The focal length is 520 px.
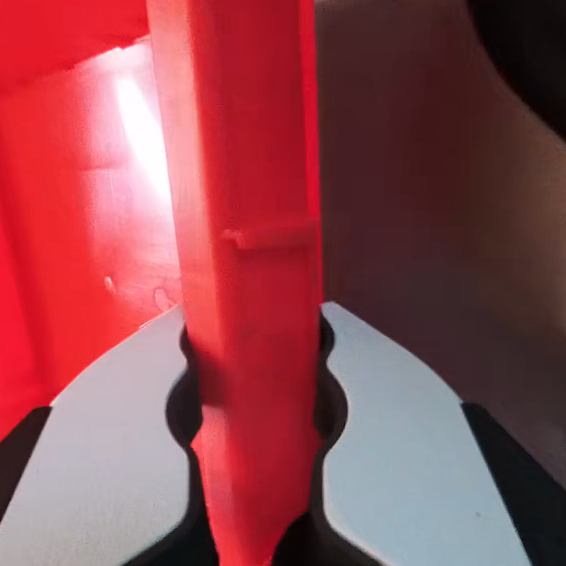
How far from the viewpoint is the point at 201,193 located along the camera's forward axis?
0.098 m

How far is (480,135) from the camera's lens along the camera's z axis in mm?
126

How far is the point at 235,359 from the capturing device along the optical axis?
103 millimetres

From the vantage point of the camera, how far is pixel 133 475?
7.5cm

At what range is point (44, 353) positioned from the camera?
30.4cm

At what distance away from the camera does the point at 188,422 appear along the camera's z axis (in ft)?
0.330

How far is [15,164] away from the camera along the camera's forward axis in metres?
0.267

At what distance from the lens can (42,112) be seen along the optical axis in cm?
23.0

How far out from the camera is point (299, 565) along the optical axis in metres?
0.101
